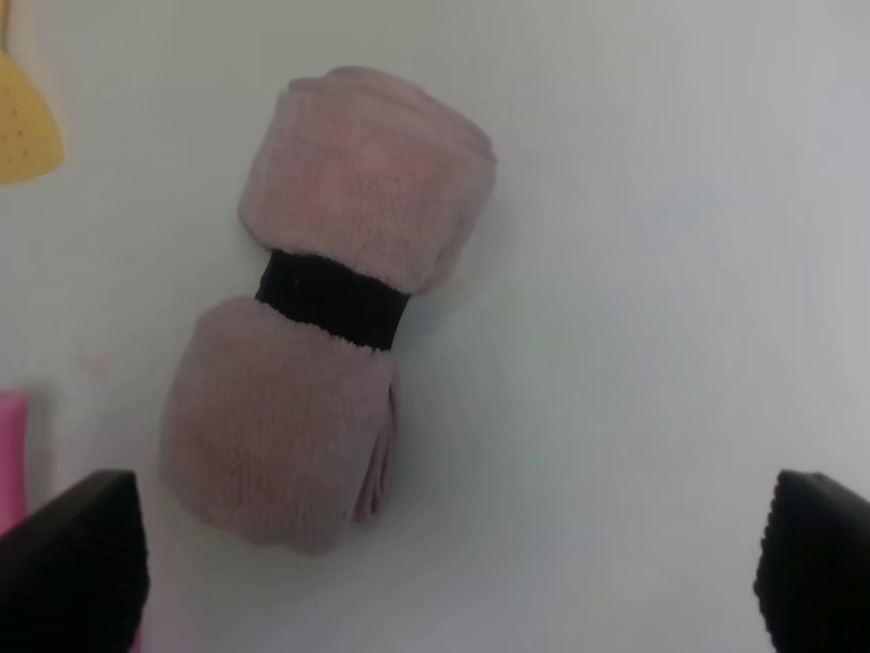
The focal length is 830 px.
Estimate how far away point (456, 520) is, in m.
0.35
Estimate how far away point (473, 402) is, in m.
0.35
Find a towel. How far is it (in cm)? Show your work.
Location: (333, 308)
Endpoints: (245, 538), (403, 80)
Size in the image = √((403 − 245)² + (538 − 80)²) = 484 px
Real size ≈ 17.2 cm
Depth = focal length × real size ÷ size in the image = 830 × 17.2 ÷ 484 = 29.5 cm
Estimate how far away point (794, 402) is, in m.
0.32
